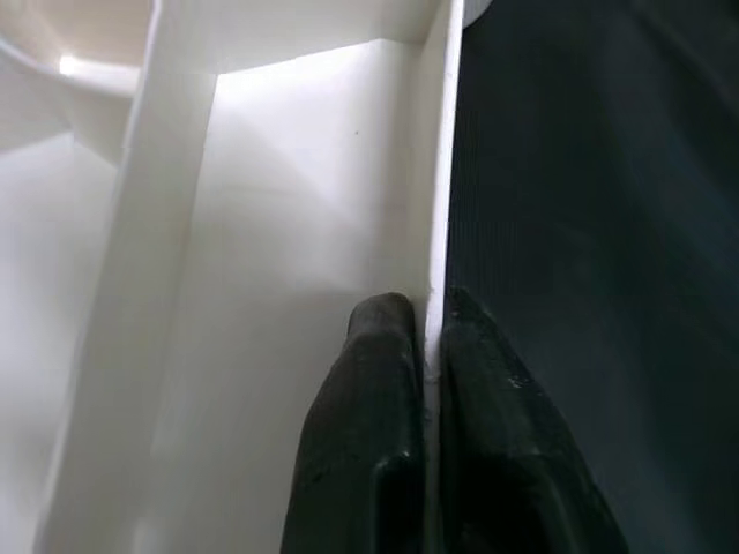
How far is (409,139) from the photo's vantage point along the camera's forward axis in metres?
0.153

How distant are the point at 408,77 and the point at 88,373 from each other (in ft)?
0.432

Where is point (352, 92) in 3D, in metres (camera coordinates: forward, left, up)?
(0.163, 0.007, 0.063)

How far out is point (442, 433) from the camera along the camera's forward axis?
0.069 metres

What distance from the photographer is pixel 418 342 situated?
0.255 feet

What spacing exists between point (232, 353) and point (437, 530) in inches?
3.16

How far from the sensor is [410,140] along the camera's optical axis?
0.152 meters

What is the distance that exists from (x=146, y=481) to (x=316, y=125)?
116mm

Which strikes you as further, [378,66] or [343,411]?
[378,66]

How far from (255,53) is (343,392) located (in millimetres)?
143

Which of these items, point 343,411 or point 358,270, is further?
point 358,270

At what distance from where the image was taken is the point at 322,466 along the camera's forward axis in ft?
0.189

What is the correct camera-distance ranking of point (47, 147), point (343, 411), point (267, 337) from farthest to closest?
point (47, 147) > point (267, 337) > point (343, 411)

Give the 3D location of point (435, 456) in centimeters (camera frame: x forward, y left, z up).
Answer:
(7.1, -0.9, -2.7)

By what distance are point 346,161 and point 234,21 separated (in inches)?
2.38

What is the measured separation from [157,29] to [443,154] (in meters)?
0.095

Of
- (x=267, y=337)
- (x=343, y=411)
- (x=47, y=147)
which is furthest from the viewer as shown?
(x=47, y=147)

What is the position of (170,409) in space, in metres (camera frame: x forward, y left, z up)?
(0.129, 0.056, -0.036)

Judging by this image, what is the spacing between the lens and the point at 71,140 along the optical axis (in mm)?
188

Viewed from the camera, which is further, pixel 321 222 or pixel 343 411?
pixel 321 222

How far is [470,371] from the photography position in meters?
0.067

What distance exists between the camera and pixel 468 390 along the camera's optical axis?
65 millimetres

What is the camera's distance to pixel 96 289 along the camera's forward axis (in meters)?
0.110
